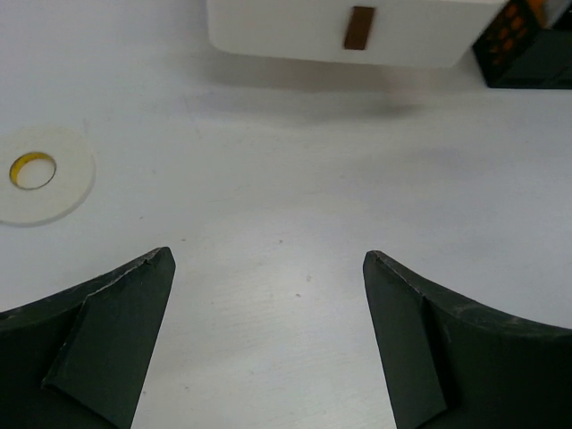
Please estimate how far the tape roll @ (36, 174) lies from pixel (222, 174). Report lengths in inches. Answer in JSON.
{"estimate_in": 7.2}
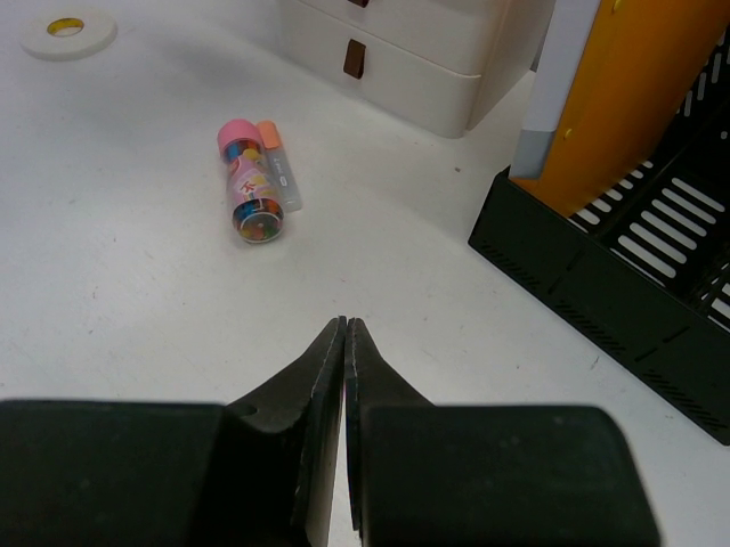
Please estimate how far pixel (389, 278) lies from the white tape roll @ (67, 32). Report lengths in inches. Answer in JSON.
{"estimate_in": 20.5}
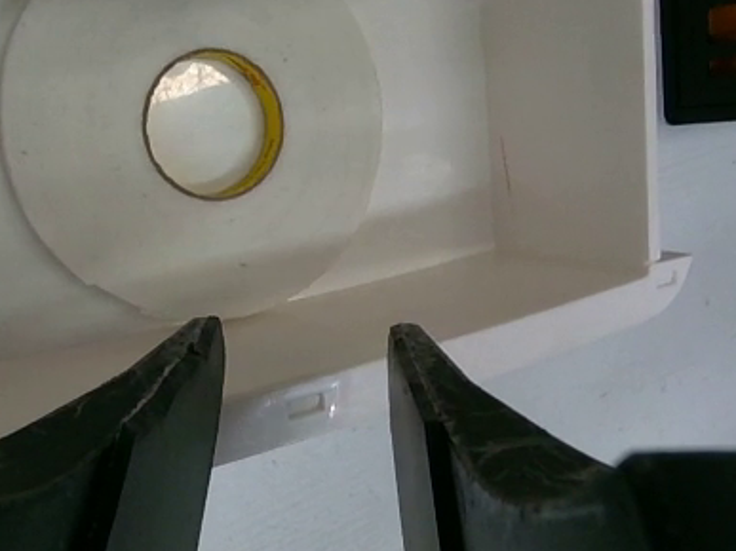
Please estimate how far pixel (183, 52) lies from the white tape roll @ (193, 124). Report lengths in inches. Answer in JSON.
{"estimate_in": 0.8}
